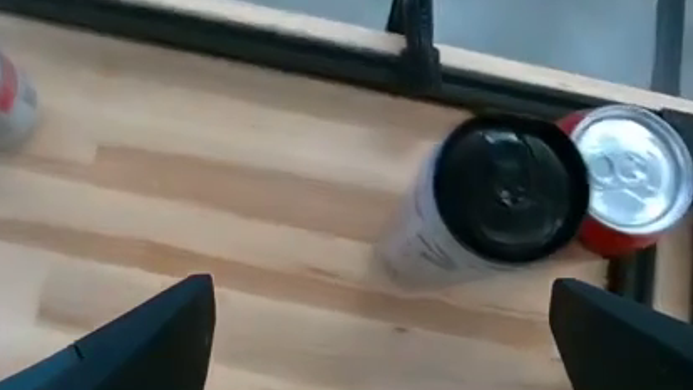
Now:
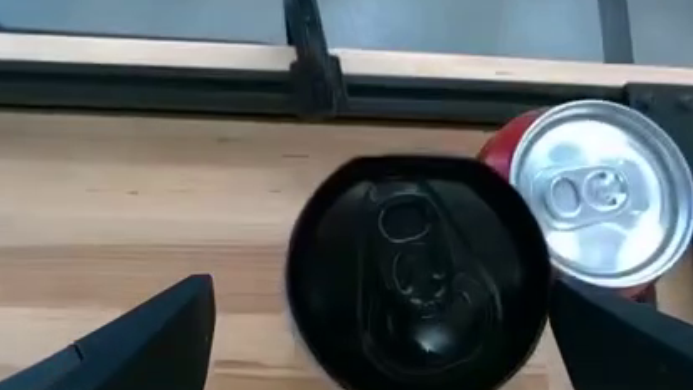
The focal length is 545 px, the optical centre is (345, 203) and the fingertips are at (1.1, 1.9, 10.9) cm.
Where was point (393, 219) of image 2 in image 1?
[502, 153]
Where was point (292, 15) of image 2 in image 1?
[408, 11]
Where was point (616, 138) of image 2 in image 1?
[646, 136]
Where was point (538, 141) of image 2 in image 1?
[590, 128]
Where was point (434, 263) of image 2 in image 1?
[521, 183]
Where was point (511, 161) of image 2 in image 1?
[571, 137]
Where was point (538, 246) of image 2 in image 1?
[584, 190]
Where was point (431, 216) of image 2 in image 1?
[524, 157]
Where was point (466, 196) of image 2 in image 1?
[545, 145]
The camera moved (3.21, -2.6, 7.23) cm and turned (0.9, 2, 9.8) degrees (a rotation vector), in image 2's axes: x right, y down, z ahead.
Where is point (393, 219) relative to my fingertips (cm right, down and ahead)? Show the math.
In image 1: (502, 153)
Lens distortion: small
Corrected for the turn = (502, 153) rotated by (-0.9, -2, -9.8) degrees = (472, 138)
Disparity in y = 138 - 219 = -81 px
Pixels from centre = 138 - 203 = -65 px
Depth = (focal length × move down - pixels from centre × move ahead) / disparity = (545 × (-2.6) - (-65) × 7.23) / (-81) = (-1417 - (-469.95)) / (-81) = -947.05 / (-81) = 11.7 cm
Right of the camera = (x - centre x) × depth / focal length = (393 - 345) × 11.7 / 545 = 1.0 cm
Down from the camera = (y - centre y) × depth / focal length = (219 - 203) × 11.7 / 545 = 0.3 cm
From the fingertips = (right, down, depth) - fingertips = (1.0, 0.3, 11.7) - (1.1, 1.9, 10.9) = (-0.1, -1.6, 0.8) cm
Between the fingers? maybe
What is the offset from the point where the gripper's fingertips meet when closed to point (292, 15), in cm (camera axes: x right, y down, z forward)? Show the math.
In image 1: (408, 11)
Lens distortion: small
Corrected for the turn = (408, 11) rotated by (-0.9, -2, -9.8) degrees = (356, 15)
Disparity in x = 356 - 292 = 64 px
Pixels from centre = 356 - 345 = 11 px
Depth = (focal length × move right - pixels from centre × move ahead) / disparity = (545 × 3.21 - 11 × 7.23) / 64 = (1749.45 - 79.53) / 64 = 1669.92 / 64 = 26.1 cm
Right of the camera = (x - centre x) × depth / focal length = (292 - 345) × 26.1 / 545 = -2.5 cm
Down from the camera = (y - centre y) × depth / focal length = (15 - 203) × 26.1 / 545 = -9.0 cm
From the fingertips = (right, down, depth) - fingertips = (-2.5, -9.0, 26.1) - (1.1, 1.9, 10.9) = (-3.6, -10.9, 15.2) cm
Between the fingers? no
